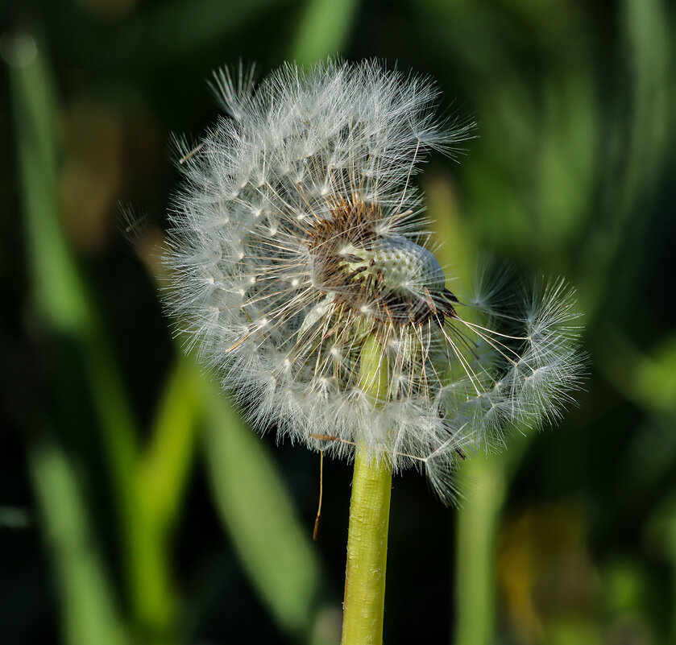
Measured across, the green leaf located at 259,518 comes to 0.4 inches.
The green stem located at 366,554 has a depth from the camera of 4.3 inches.
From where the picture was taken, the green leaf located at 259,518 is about 7.3 inches away.
